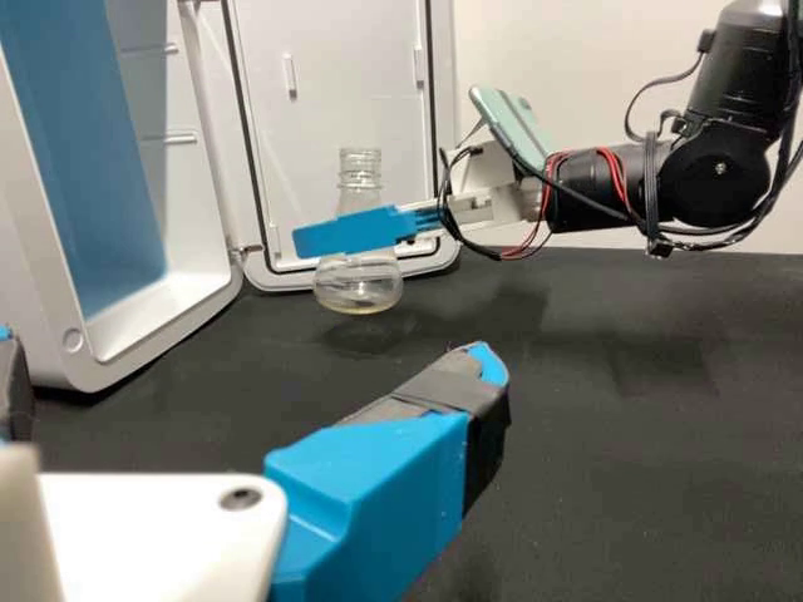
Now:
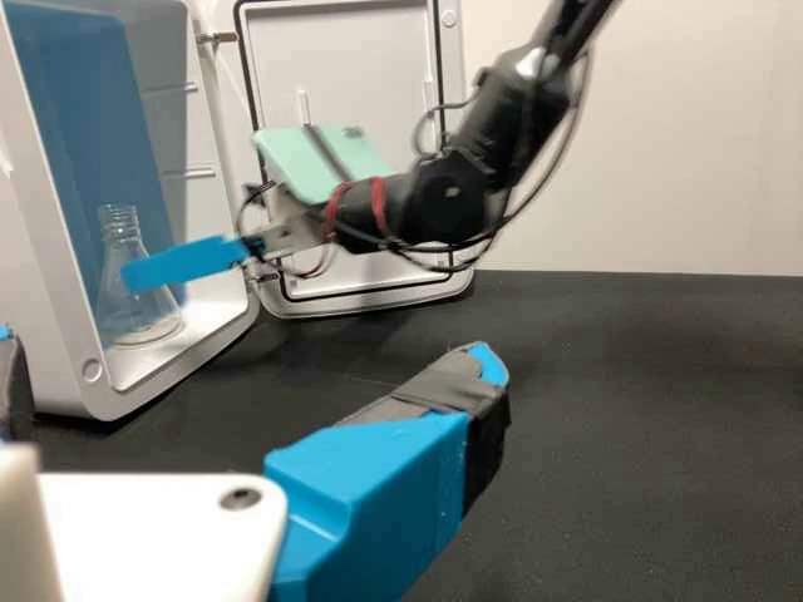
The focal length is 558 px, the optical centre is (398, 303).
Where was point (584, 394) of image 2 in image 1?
[573, 367]
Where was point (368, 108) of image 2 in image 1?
[356, 75]
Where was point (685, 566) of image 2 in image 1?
[678, 531]
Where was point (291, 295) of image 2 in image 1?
[276, 267]
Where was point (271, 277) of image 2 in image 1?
[255, 249]
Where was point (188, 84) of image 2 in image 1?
[168, 45]
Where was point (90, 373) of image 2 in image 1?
[71, 342]
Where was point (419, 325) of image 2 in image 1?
[407, 299]
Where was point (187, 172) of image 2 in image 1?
[167, 138]
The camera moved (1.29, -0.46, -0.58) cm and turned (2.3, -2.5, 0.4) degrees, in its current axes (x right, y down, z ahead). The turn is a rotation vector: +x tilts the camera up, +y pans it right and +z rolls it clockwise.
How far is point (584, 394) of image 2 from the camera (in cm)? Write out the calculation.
Match in image 1: (573, 367)
Lens distortion: small
Corrected for the turn = (573, 367) rotated by (-2.3, 2.5, -0.4) degrees = (602, 390)
Disparity in x = 602 - 584 = 18 px
Pixels from centre = 602 - 398 = 204 px
Depth = (focal length * move right - pixels from centre * move ahead) / disparity = (558 * 1.29 - 204 * (-0.58)) / 18 = (719.82 - (-118.32)) / 18 = 838.14 / 18 = 46.6 cm
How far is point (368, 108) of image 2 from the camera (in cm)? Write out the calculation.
Match in image 1: (356, 75)
Lens distortion: small
Corrected for the turn = (356, 75) rotated by (-2.3, 2.5, -0.4) degrees = (379, 101)
Disparity in x = 379 - 368 = 11 px
Pixels from centre = 379 - 398 = -19 px
Depth = (focal length * move right - pixels from centre * move ahead) / disparity = (558 * 1.29 - (-19) * (-0.58)) / 11 = (719.82 - 11.02) / 11 = 708.8 / 11 = 64.4 cm
